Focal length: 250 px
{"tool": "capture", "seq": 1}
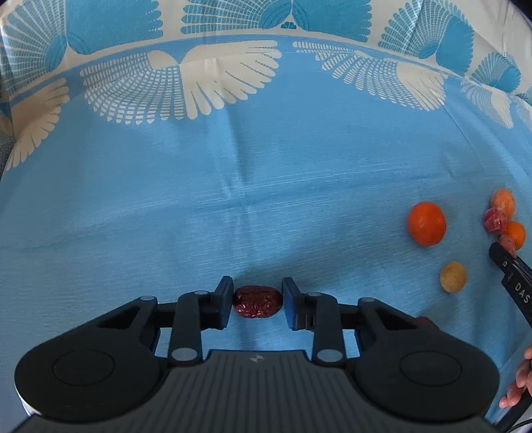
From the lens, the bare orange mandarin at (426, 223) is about 0.16 meters away.
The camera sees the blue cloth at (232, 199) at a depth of 0.19 meters.
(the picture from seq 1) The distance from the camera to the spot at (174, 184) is 0.19 meters.
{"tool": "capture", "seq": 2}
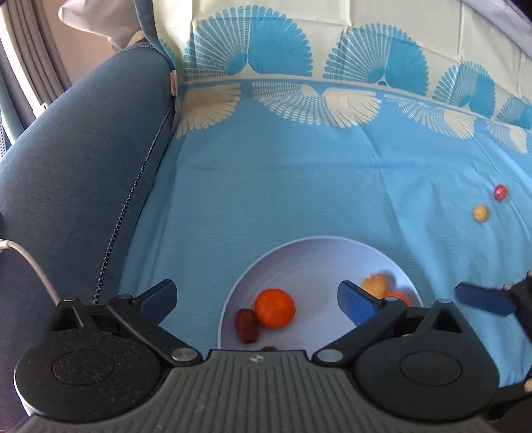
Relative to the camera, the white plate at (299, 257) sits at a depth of 0.24 meters.
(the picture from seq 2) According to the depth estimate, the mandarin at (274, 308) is 0.20 meters from the camera.
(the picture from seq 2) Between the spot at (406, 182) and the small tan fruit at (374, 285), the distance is 0.19 meters.
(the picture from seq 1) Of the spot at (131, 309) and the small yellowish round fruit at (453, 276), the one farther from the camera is the small yellowish round fruit at (453, 276).
